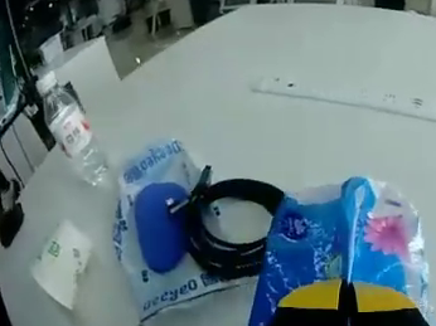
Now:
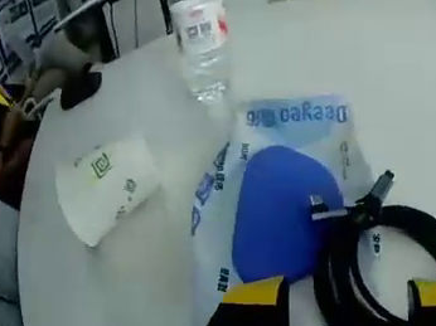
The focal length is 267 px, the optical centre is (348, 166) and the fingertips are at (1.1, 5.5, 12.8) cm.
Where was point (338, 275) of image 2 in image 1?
[197, 239]
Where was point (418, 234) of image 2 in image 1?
[241, 194]
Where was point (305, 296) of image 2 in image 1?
[187, 259]
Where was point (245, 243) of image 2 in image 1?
[148, 249]
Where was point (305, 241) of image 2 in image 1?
[177, 229]
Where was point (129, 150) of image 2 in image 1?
[66, 232]
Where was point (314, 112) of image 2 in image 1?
[159, 154]
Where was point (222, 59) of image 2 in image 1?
[95, 149]
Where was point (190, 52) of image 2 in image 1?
[74, 153]
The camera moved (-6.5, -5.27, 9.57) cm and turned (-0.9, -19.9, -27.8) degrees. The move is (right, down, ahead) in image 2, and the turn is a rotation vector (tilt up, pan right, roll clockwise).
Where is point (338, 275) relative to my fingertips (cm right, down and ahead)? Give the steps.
In image 1: (197, 239)
Lens distortion: too large to triangulate
Estimated depth ~ 14.0 cm
Right of the camera ~ -0.5 cm
Down from the camera ~ 6.1 cm
Offset = (right, down, depth) - fingertips = (-0.5, 6.1, 14.0) - (1.1, 5.5, 12.8) = (-1.6, 0.6, 1.2) cm
Between the fingers? maybe
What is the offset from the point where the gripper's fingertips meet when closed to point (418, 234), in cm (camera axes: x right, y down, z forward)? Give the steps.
In image 1: (241, 194)
Lens distortion: too large to triangulate
Estimated depth ~ 17.1 cm
Right of the camera ~ 4.8 cm
Down from the camera ~ 4.6 cm
Offset = (right, down, depth) - fingertips = (4.8, 4.6, 17.1) - (1.1, 5.5, 12.8) = (3.7, -0.9, 4.3) cm
Between the fingers? no
